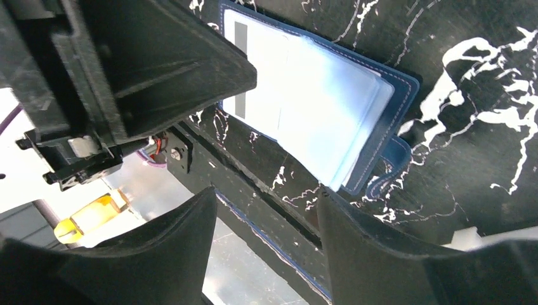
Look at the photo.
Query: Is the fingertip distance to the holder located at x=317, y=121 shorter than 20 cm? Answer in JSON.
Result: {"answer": true}
